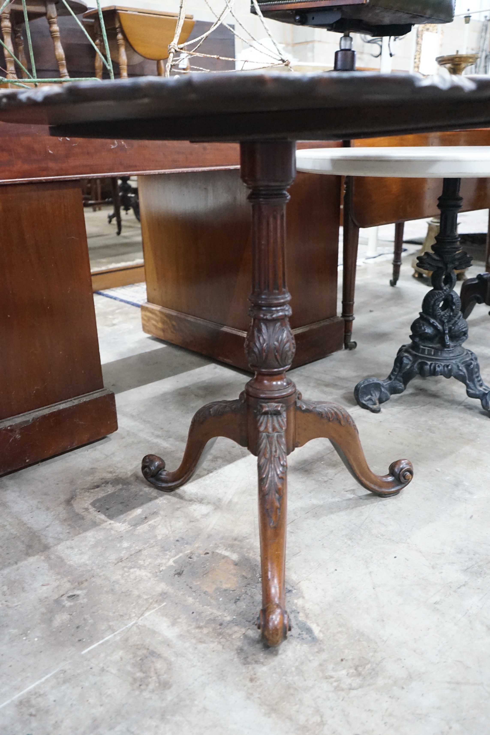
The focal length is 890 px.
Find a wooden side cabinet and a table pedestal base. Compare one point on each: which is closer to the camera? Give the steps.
Wooden side cabinet: at (223, 262), depth ≈ 244.5 cm
Table pedestal base: at (274, 391), depth ≈ 157.7 cm
Depths: 157.7 < 244.5
Closer: table pedestal base
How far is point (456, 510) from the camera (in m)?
1.752
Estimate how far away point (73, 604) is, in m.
1.554
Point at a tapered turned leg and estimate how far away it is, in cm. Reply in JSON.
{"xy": [349, 266], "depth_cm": 253.5}
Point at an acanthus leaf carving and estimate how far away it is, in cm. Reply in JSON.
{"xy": [272, 457], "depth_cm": 154.6}
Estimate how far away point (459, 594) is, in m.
1.549
